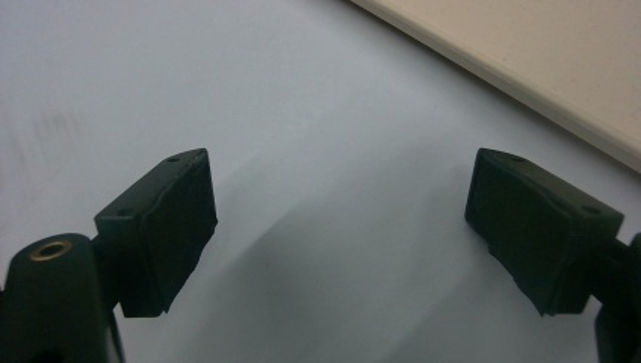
### Say whether the spot at [617, 82] is located less than 17 cm from the camera that shot this.
Yes

### From the camera, how far is the spot at [502, 49], in centimetres?
Roughly 12.4 cm

### For the spot at [124, 152] and the spot at [541, 262], how much farther from the camera is the first, in centimetres?
Roughly 7.4 cm

### Work out how far the spot at [414, 171] is from the camera's viewpoint. (in centimetres)
Roughly 11.3 cm

### What's the distance to the spot at [47, 250] from the camera position, in centimetres?
Roughly 6.7 cm

### Please tell me the depth of the spot at [339, 147] as seen from the camera. (in centimetres)
Roughly 12.3 cm

### Let me check the distance from the spot at [541, 262] to the spot at [47, 250]. (in centimetres)
Roughly 10.4 cm

